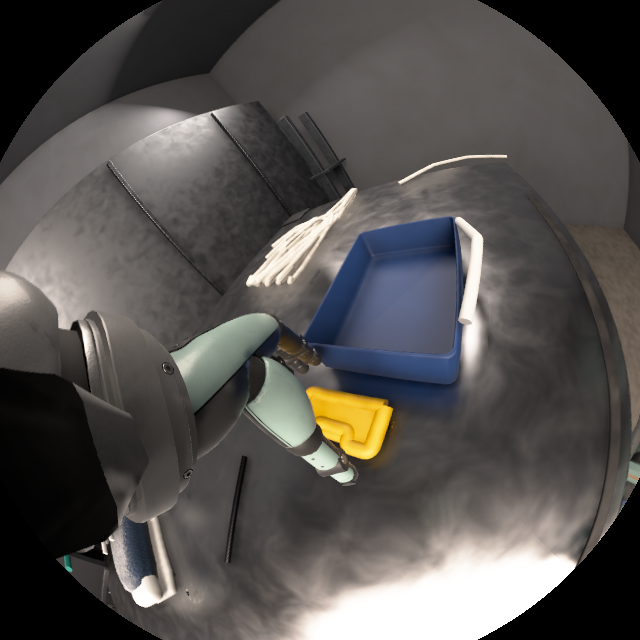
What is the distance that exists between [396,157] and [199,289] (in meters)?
1.713

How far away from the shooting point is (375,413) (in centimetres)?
17.8

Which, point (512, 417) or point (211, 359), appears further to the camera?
point (512, 417)

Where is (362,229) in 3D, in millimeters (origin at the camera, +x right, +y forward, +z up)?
(100, 466, 212)

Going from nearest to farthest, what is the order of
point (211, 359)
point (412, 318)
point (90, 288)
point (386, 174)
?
point (211, 359)
point (412, 318)
point (90, 288)
point (386, 174)

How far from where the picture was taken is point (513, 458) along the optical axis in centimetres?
9.3

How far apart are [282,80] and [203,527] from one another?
2.423 m

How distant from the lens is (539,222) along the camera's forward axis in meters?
0.192

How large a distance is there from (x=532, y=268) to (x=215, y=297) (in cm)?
116.9

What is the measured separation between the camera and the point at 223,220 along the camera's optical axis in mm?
1016

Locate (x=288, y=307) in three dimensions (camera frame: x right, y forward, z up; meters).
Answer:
(-0.060, 0.409, 0.024)

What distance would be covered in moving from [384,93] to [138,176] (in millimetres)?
1665

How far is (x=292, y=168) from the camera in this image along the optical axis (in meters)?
1.378

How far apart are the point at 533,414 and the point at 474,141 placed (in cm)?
183.9

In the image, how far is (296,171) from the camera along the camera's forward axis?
141.1 centimetres

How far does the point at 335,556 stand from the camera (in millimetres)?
106

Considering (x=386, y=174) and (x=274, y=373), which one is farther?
(x=386, y=174)

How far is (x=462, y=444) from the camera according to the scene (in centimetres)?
12.9

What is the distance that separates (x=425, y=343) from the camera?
8.10 inches

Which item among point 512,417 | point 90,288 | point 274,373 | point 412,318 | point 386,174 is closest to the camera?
point 274,373

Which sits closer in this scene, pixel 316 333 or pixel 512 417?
pixel 512 417

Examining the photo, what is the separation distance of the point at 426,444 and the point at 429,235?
0.276 meters

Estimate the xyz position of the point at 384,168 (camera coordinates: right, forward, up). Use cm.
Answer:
(54.0, 143.3, 126.9)
